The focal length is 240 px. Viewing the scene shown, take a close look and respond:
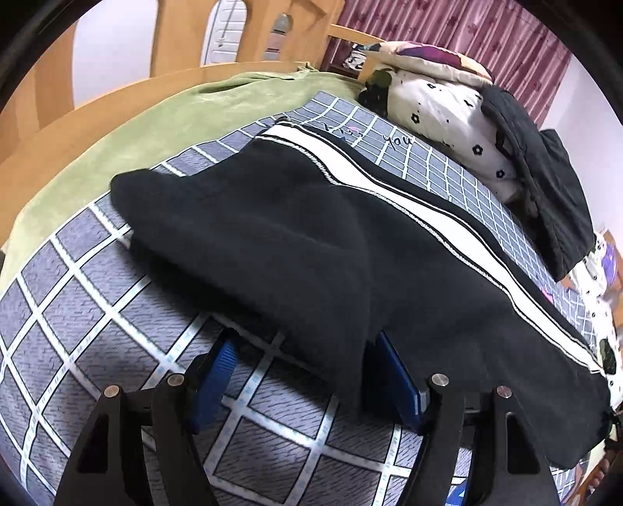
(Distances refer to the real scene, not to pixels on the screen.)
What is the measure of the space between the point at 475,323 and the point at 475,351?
0.80 inches

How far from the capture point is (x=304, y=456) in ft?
0.29

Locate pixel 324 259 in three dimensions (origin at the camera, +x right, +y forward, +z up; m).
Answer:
(0.009, 0.126, 0.006)

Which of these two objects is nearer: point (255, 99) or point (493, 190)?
point (255, 99)

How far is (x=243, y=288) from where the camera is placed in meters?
0.10

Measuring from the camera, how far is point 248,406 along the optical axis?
0.318ft

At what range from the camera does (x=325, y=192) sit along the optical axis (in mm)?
152

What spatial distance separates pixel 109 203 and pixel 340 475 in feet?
0.73

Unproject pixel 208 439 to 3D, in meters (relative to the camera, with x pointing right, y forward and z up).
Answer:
(-0.044, 0.081, -0.075)

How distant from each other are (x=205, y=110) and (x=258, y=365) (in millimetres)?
338

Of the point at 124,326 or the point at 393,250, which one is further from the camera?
the point at 393,250

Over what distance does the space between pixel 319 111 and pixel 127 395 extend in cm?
46.7

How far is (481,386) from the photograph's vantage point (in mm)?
117

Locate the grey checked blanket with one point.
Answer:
(78, 311)

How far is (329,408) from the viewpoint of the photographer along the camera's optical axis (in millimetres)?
108

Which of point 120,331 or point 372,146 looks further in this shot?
point 372,146

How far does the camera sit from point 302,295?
0.356 feet

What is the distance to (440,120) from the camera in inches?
15.82
